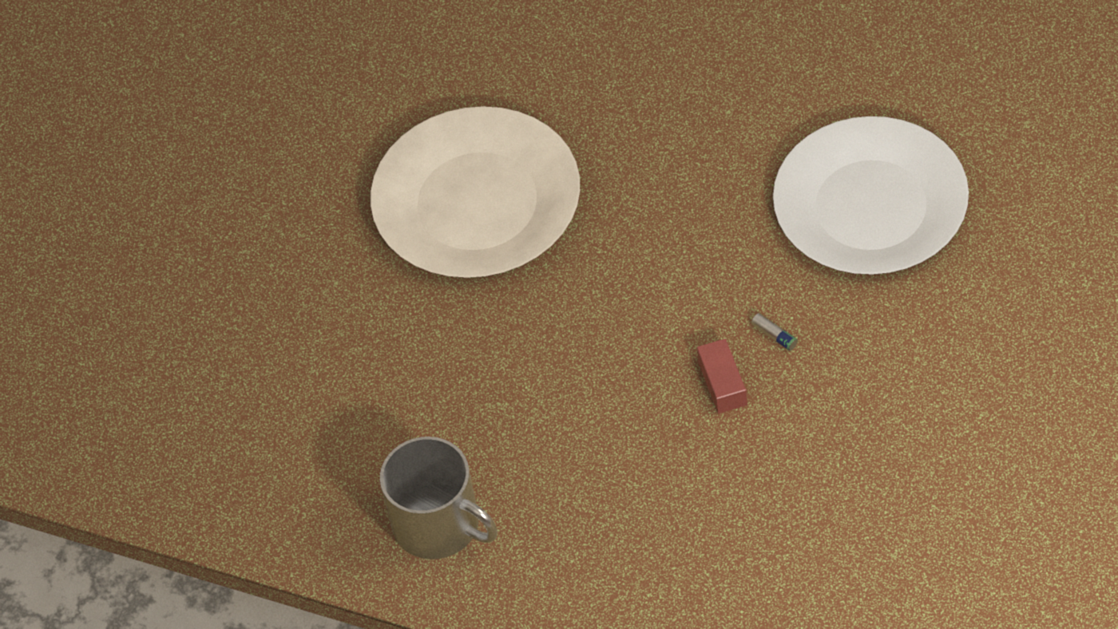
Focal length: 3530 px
1. Depth estimate for the mug at [432, 499], please. Measure in metres. No need to be exact.
3.5
2. I want to know how far the mug at [432, 499] is from the plate at [475, 191]. Measure in metres. No need to be exact.
0.4
3. How far into the scene is the box at [722, 376], counting from the camera (metres)? No need to be exact.
3.5
